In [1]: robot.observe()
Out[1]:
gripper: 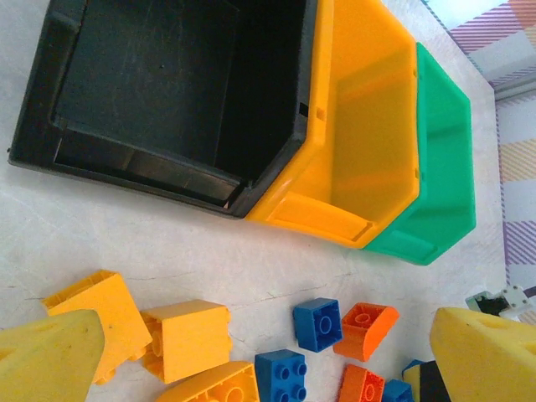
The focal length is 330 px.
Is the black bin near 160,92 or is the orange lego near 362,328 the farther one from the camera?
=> The orange lego
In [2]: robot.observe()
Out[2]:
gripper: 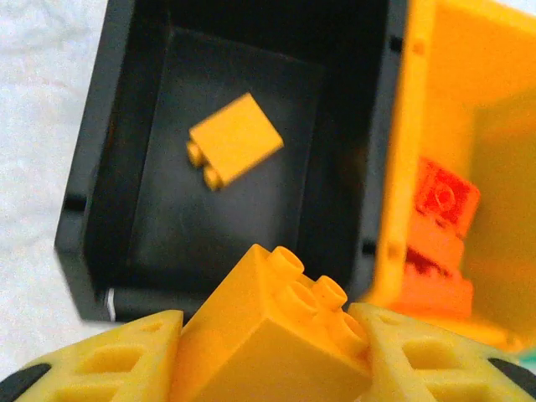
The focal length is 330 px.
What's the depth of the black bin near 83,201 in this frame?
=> Around 11.9 cm
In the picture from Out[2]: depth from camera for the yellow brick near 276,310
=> Around 6.4 cm
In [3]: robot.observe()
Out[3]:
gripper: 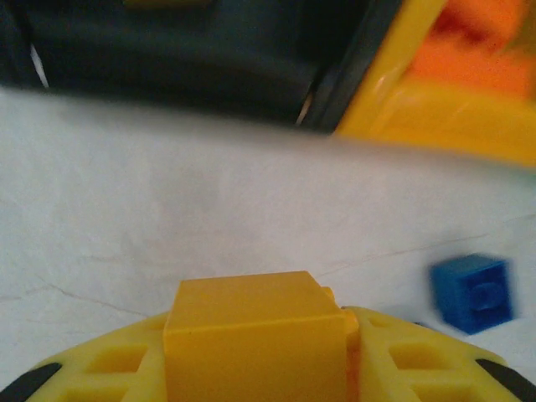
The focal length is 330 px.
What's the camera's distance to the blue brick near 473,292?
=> Around 16.4 cm
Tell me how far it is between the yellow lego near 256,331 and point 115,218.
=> Around 10.3 cm
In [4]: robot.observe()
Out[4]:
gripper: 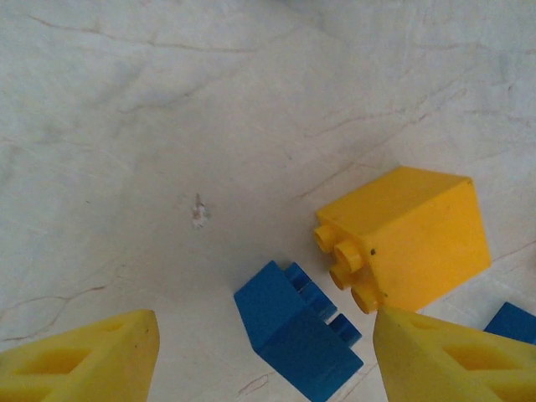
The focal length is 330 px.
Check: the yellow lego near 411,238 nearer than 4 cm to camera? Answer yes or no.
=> No
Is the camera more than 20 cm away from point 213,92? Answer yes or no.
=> No
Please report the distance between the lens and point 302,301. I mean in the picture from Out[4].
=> Around 9.1 cm
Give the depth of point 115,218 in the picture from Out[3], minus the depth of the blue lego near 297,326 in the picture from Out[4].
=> 5.4 cm
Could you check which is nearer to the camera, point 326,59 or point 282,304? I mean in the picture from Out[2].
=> Point 282,304
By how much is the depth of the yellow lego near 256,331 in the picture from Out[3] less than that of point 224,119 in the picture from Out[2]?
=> 10.6 cm
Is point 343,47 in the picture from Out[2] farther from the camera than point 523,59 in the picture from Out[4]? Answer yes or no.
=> Yes
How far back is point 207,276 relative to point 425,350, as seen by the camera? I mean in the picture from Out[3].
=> Around 8.7 cm
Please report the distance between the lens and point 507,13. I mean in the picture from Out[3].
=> Around 14.1 cm
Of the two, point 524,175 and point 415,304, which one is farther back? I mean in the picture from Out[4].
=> Point 524,175
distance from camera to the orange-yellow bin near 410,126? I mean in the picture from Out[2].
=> Around 13.8 cm
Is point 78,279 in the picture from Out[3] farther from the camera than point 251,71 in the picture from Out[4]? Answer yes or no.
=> Yes
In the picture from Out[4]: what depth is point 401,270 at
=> Around 9.4 cm
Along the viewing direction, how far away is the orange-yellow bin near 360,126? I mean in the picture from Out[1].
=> Around 29.5 cm
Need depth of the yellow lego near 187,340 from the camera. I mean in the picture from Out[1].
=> Around 17.1 cm
